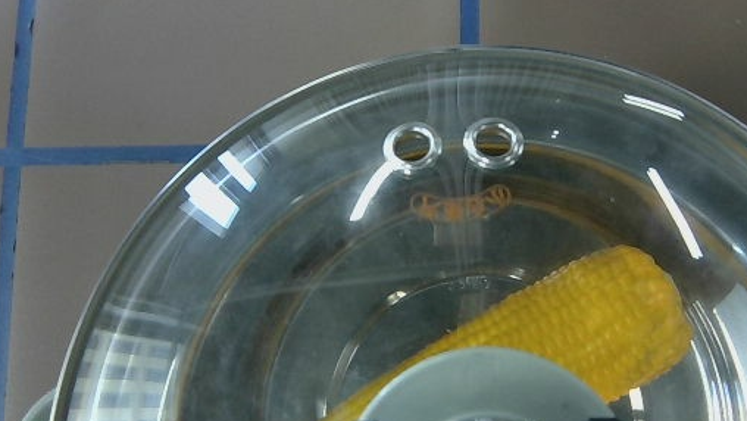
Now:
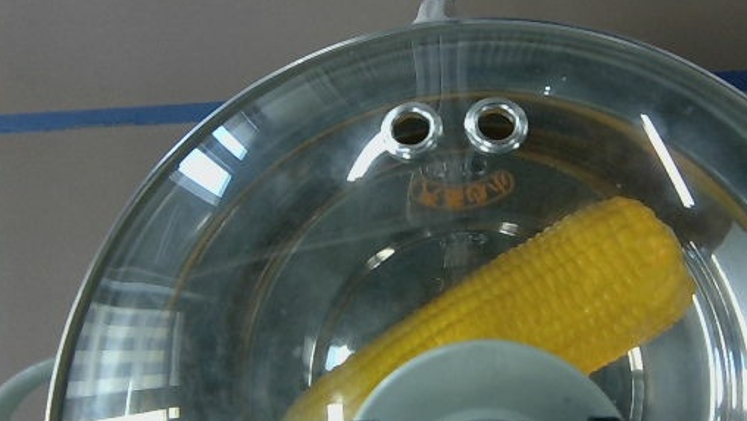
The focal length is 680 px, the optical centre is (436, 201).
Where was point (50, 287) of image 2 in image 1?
[78, 316]
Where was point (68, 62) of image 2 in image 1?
[108, 100]
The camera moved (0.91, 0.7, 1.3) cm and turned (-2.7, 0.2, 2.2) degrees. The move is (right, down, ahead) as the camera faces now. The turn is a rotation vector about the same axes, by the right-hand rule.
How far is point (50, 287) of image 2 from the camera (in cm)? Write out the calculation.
In image 1: (78, 316)
Lens distortion: small
Without the rotation = (78, 316) rotated by (2.7, -0.2, -2.2) degrees = (82, 297)
Parallax in x = 82 − 50 = 32 px
Pixels from centre = 82 − 436 = -354 px
Depth = (focal length × move right − pixels from centre × move ahead) ÷ parallax = (680 × 0.91 − (-354) × 1.3) ÷ 32 = (618.8 − (-460.2)) ÷ 32 = 1079 ÷ 32 = 33.7 cm
